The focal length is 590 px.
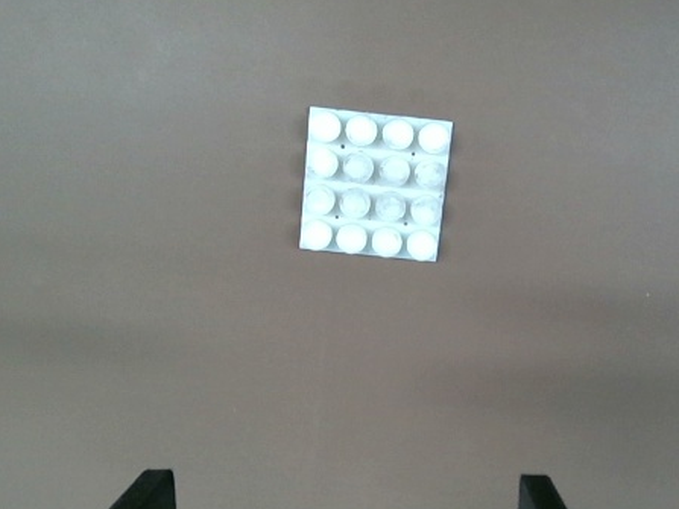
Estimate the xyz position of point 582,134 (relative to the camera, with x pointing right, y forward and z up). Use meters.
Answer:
(0.220, 0.516, 0.109)

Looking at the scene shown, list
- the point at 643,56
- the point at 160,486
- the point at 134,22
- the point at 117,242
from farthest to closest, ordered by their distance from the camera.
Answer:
the point at 117,242, the point at 134,22, the point at 643,56, the point at 160,486

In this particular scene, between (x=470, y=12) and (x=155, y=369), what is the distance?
1.455ft

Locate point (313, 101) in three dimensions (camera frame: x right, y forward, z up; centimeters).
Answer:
(-2.2, 53.2, 13.6)

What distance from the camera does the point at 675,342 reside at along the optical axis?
21.24 inches

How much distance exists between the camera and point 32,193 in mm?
568

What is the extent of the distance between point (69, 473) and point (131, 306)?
0.194m

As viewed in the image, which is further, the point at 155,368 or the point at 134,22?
the point at 155,368

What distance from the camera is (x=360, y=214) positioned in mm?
538

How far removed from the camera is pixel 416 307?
21.90 inches

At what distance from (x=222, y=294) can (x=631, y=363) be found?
0.401 meters

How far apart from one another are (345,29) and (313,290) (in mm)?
237

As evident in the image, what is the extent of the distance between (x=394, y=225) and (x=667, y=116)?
26.5 cm

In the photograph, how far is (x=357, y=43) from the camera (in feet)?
1.706

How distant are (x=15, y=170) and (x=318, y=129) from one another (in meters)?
0.282

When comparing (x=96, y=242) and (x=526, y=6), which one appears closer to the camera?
(x=526, y=6)

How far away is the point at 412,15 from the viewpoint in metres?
0.512

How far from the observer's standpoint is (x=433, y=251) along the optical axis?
54.0cm

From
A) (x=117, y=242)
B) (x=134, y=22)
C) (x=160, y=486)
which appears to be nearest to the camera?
(x=160, y=486)

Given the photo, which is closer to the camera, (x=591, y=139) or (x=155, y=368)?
(x=591, y=139)

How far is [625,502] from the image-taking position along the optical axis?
0.571 m

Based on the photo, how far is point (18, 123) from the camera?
1.830ft

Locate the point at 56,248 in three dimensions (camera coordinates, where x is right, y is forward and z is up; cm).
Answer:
(-26.4, 57.6, 0.5)
